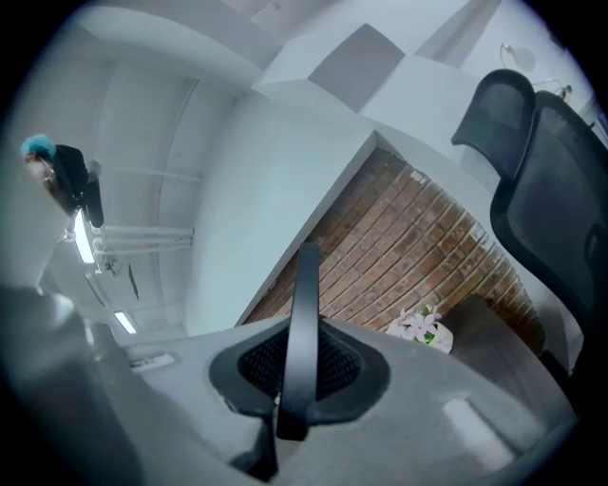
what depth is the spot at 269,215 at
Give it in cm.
73.2 cm.
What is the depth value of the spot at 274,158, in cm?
71.4 cm.
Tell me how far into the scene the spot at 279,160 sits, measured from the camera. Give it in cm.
68.9 cm.
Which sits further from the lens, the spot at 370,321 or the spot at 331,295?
The spot at 331,295.
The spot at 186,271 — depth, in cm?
200.4 cm.
